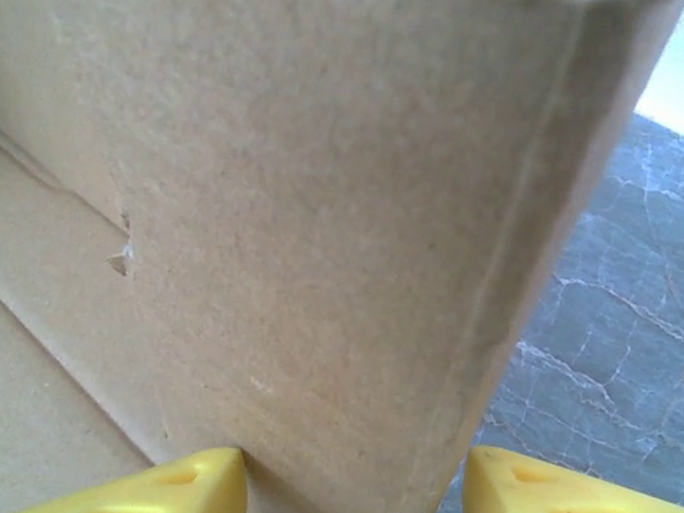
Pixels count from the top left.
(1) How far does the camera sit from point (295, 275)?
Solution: 7.2 cm
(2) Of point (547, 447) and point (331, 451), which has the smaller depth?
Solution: point (331, 451)
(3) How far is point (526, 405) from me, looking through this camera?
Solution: 18.4 cm
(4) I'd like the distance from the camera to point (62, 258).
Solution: 22.9 cm
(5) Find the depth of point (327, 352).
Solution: 7.5 cm
